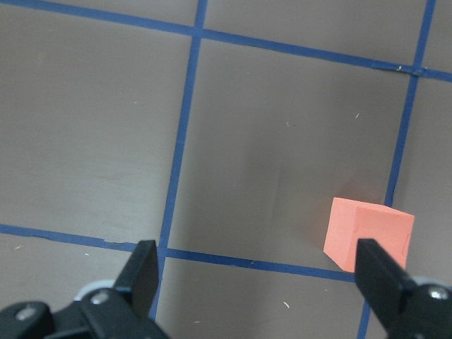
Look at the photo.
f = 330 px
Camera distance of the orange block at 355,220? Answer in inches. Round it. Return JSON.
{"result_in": 12}

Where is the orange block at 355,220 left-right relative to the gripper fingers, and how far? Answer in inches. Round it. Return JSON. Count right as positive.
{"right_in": 4}

